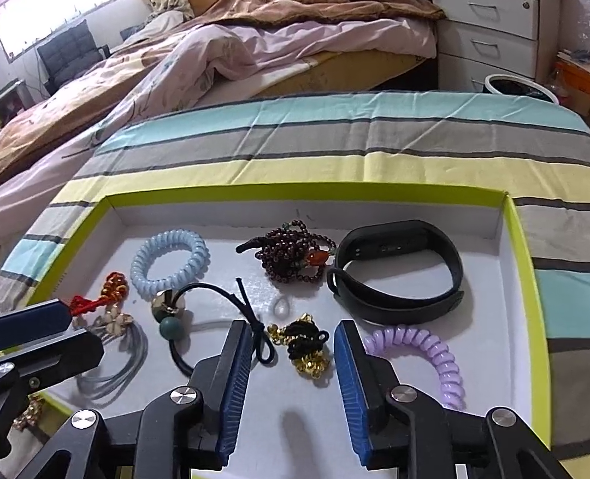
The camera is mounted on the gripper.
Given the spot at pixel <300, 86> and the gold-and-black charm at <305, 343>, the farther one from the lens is the spot at pixel <300, 86>.
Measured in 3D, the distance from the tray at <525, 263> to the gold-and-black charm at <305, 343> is 10 centimetres.
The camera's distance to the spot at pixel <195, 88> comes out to 70 centimetres.
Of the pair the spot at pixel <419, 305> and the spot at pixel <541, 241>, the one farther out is the spot at pixel <541, 241>.
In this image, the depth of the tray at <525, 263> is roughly 12 centimetres.
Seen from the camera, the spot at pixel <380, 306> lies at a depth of 14 centimetres.
